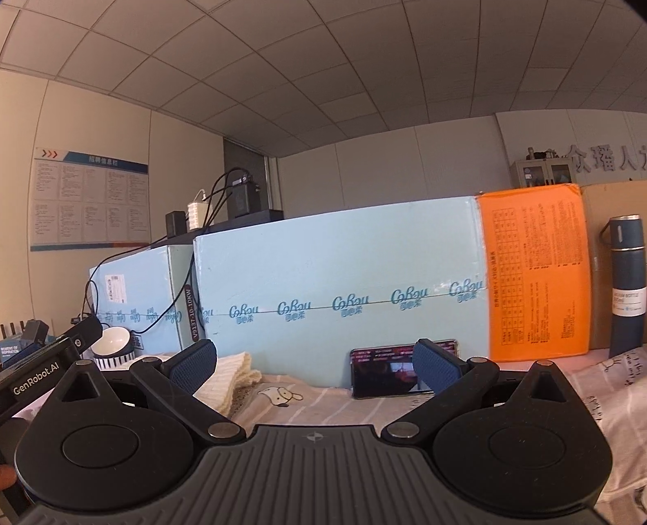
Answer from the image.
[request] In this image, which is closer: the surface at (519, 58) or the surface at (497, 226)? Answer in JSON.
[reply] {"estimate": "surface at (497, 226)"}
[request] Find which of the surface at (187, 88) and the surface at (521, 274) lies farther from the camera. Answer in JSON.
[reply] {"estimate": "surface at (187, 88)"}
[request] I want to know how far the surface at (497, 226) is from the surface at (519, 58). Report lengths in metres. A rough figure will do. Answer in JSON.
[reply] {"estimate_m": 3.0}
